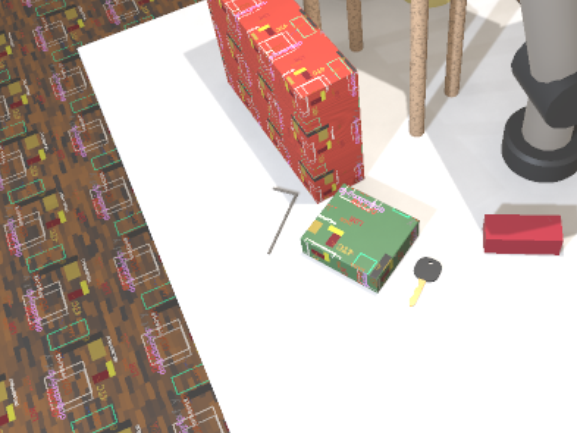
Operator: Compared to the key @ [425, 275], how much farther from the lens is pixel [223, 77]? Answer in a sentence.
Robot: The range offset of pixel [223, 77] beyond the key @ [425, 275] is 18.6 centimetres.
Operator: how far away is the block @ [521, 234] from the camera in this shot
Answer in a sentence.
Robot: The camera sees the block @ [521, 234] at a depth of 74.0 centimetres.
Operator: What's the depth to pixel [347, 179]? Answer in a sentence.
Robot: Pixel [347, 179] is at a depth of 81.3 centimetres.
